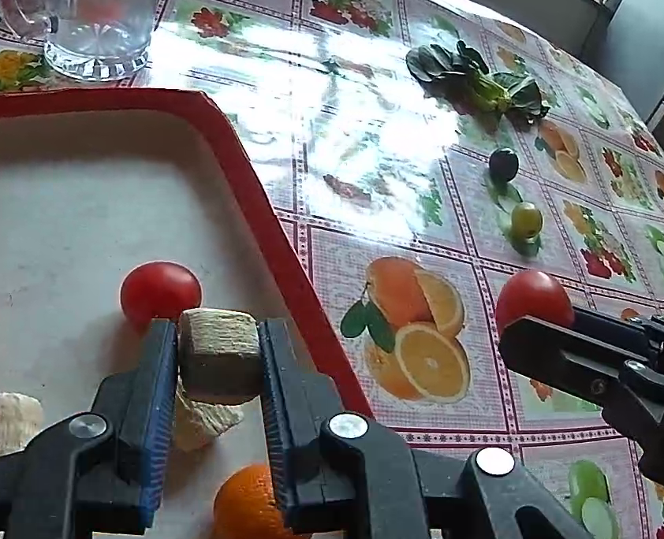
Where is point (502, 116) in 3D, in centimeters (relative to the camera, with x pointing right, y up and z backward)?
(18.8, 15.3, -47.7)

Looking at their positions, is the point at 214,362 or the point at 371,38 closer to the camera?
the point at 214,362

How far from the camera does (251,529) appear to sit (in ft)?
0.465

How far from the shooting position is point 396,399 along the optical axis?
9.06 inches

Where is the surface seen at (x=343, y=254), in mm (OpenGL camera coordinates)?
(6, 8, -273)

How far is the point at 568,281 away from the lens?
0.355 m

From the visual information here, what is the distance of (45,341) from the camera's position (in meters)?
0.171

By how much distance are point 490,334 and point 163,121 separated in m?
0.233

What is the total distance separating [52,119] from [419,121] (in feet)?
0.966

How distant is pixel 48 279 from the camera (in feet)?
0.614

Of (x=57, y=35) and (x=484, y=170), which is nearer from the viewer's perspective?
(x=57, y=35)

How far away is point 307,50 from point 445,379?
0.989 feet

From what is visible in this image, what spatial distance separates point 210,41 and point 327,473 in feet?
1.205

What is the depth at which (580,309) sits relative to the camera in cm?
17.6

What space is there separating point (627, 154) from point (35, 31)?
2.225 feet

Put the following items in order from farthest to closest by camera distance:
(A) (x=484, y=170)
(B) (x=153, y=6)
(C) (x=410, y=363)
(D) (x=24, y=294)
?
(A) (x=484, y=170)
(B) (x=153, y=6)
(C) (x=410, y=363)
(D) (x=24, y=294)

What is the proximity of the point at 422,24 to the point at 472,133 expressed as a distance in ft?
0.540

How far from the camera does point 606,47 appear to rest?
1587mm

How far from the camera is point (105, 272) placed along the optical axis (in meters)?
0.202

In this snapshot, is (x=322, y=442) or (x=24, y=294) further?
(x=24, y=294)

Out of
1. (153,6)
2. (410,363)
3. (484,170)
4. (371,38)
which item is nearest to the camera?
(410,363)

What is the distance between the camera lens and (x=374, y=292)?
0.874 ft

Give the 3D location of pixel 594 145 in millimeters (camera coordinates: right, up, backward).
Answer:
(338, 137, -531)
